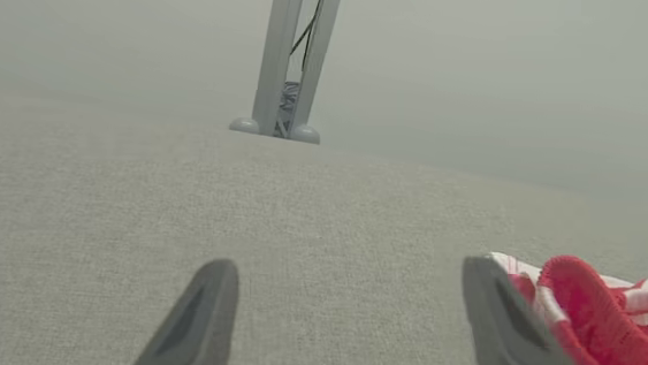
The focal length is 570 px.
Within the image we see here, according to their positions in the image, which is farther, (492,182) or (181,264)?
(492,182)

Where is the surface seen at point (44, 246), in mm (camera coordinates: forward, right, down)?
(268, -128, 30)

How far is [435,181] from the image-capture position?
17.17 inches

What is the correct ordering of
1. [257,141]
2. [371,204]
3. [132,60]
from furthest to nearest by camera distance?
[132,60] → [257,141] → [371,204]

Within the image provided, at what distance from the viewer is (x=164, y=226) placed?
0.300 metres

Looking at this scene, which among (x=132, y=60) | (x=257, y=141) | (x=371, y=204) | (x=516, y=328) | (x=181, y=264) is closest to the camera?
(x=516, y=328)

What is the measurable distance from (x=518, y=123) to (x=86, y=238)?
61.4 centimetres

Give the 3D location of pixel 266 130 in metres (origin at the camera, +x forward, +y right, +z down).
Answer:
(0.732, -0.073, -0.064)

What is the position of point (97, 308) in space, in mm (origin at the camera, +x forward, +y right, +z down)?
(244, -95, 53)

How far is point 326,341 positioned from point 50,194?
164mm

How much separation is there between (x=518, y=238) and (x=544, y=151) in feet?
1.463

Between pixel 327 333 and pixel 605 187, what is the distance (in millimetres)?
701

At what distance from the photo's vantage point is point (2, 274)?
24.7 centimetres

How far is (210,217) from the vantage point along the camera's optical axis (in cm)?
31.7

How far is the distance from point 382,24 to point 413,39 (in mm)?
43

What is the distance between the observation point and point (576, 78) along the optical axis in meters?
0.723

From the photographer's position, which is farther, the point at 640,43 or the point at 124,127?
the point at 640,43

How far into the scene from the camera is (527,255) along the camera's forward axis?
0.360 m

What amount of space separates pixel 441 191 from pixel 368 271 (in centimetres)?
13.5

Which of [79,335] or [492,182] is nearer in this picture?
[79,335]

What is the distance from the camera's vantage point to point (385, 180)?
412 mm

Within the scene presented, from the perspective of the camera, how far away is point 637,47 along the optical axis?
2.308ft

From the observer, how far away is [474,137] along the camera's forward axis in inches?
29.99
